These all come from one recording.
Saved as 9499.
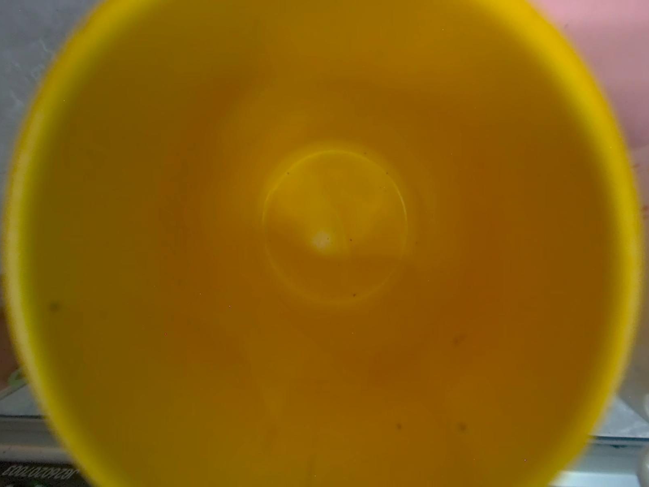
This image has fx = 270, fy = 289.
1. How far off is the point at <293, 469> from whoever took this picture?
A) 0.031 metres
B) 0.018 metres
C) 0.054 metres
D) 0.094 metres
C) 0.054 metres
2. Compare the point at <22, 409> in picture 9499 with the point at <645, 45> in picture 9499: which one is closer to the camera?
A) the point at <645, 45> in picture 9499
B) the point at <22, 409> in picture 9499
A) the point at <645, 45> in picture 9499
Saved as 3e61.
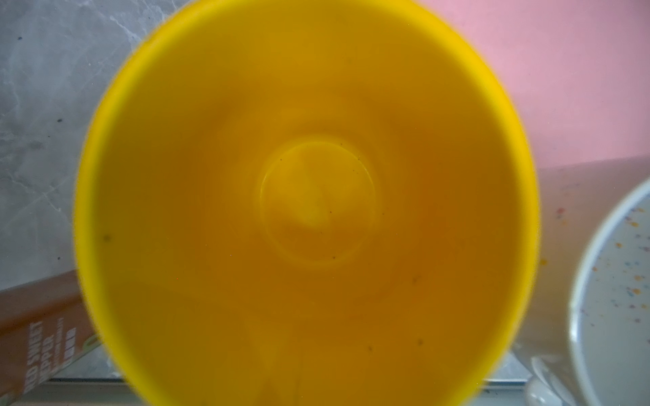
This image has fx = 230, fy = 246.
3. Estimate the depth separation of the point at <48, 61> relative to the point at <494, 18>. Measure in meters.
0.023 metres.
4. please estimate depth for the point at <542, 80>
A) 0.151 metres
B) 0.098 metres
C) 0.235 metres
A) 0.151 metres
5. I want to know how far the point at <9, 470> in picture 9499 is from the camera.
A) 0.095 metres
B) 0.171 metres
B) 0.171 metres
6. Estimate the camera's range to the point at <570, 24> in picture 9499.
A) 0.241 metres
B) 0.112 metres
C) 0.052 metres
B) 0.112 metres
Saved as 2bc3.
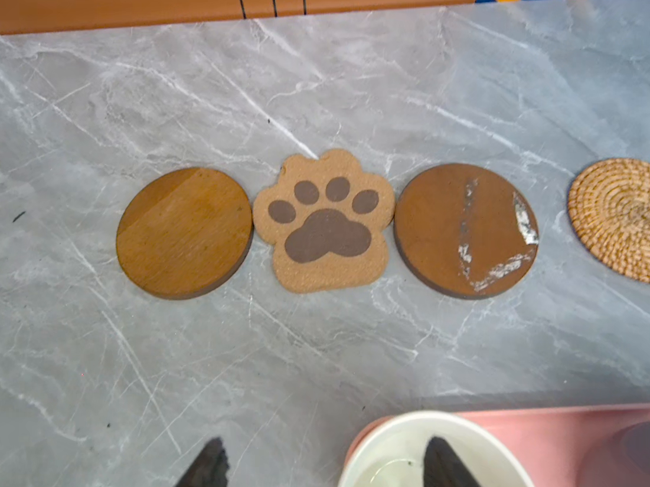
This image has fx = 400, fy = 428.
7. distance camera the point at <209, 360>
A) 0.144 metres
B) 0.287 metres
B) 0.287 metres
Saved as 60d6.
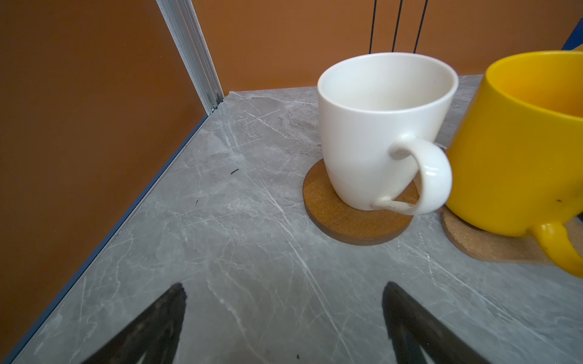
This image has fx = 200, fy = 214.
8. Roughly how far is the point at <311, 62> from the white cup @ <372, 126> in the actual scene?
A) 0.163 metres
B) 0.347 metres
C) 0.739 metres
B) 0.347 metres
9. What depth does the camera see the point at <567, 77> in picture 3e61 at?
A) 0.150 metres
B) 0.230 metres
A) 0.150 metres
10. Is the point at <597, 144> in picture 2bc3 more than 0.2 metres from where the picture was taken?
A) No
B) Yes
B) Yes
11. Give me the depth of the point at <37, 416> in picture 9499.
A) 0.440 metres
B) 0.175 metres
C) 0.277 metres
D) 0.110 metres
B) 0.175 metres
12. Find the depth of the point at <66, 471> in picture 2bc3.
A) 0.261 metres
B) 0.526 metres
A) 0.261 metres
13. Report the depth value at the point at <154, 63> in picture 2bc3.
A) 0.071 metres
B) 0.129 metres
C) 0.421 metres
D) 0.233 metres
C) 0.421 metres
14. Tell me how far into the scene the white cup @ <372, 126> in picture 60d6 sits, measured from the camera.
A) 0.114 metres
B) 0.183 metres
A) 0.114 metres
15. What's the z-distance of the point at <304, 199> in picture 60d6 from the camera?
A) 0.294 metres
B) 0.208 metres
B) 0.208 metres
